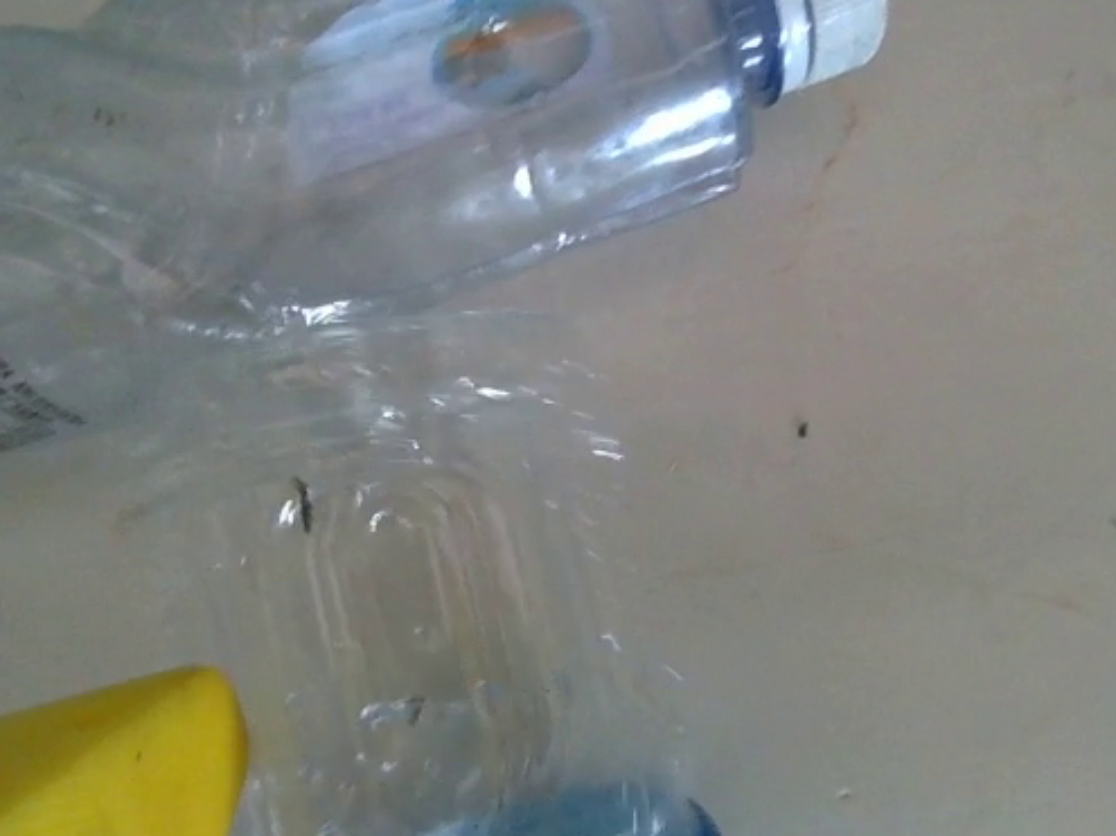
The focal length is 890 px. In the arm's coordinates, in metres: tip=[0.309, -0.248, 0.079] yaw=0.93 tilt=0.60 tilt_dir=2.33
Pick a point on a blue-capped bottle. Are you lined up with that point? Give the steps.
Blue-capped bottle: pixel (443, 632)
Where the gripper would land, going straight down: (641, 632)
Gap right in the picture ~ -0.034 m
Gap up in the picture ~ 0.000 m
Picture right, in the arm's axes = (cos(yaw), sin(yaw)) = (cos(0.93), sin(0.93)) = (0.598, 0.802)
Picture up, in the arm's axes = (-sin(yaw), cos(yaw)) = (-0.802, 0.598)
Move = gap right * picture right + gap up * picture up = -0.034 * (0.598, 0.802) + 0.000 * (-0.802, 0.598) = (-0.020, -0.027) m
New position = tip + move = (0.309, -0.248) + (-0.020, -0.027) = (0.289, -0.275) m
Distance to move = sqrt((-0.020)**2 + (-0.027)**2) = 0.034 m
Lined up (within 0.02 m)? 0.034 >= 0.02, so no
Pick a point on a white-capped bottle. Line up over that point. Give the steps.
White-capped bottle: pixel (463, 91)
Where the gripper would land, going straight down: (641, 632)
Gap right in the picture ~ -0.025 m
Gap up in the picture ~ 0.074 m
Picture right, in the arm's axes = (cos(yaw), sin(yaw)) = (cos(0.93), sin(0.93)) = (0.598, 0.802)
Picture up, in the arm's axes = (-sin(yaw), cos(yaw)) = (-0.802, 0.598)
Move = gap right * picture right + gap up * picture up = -0.025 * (0.598, 0.802) + 0.074 * (-0.802, 0.598) = (-0.074, 0.024) m
New position = tip + move = (0.309, -0.248) + (-0.074, 0.024) = (0.235, -0.224) m
Distance to move = sqrt((-0.074)**2 + 0.024**2) = 0.078 m
Lined up before moving (within 0.02 m)? 0.078 >= 0.02, so no
